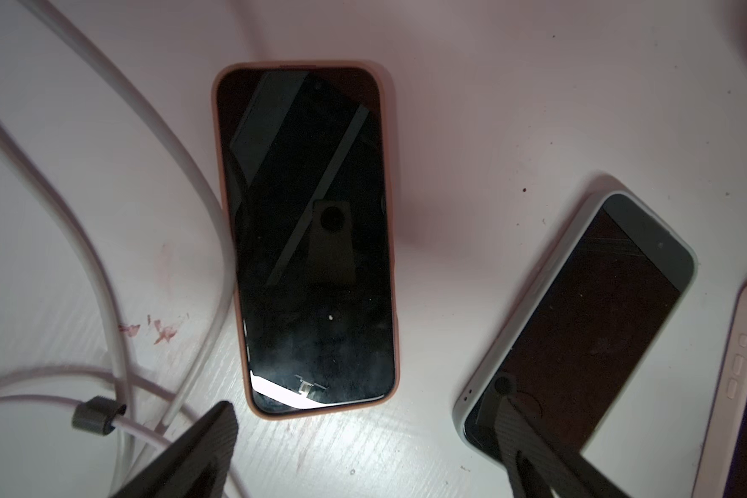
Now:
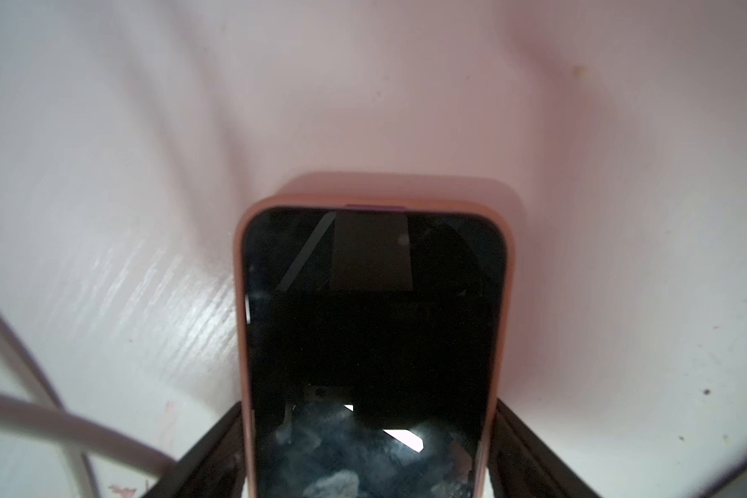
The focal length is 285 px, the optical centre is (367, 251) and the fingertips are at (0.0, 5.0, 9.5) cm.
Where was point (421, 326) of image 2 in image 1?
[336, 150]
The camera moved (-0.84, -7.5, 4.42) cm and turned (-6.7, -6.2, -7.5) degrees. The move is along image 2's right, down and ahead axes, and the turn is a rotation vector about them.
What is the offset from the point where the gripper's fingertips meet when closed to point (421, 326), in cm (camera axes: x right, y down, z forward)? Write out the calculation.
Same point in image 1: (336, 150)
Lens distortion: small
With the camera's turn undone = (336, 150) rotated by (6.7, 6.2, 7.5) degrees = (382, 110)
Disparity in y = 110 - 326 = -216 px
Pixels from centre = 110 - 251 = -141 px
Depth = (focal length * move down - pixels from centre * move ahead) / disparity = (285 * (-7.5) - (-141) * 4.42) / (-216) = (-2137.5 - (-623.22)) / (-216) = -1514.28 / (-216) = 7.0 cm
Right of the camera ~ 1.3 cm
Down from the camera ~ 1.7 cm
Offset = (right, down, depth) - fingertips = (1.3, 1.7, 7.0) - (0.0, 5.0, 9.5) = (1.3, -3.3, -2.5) cm
Between the fingers? no
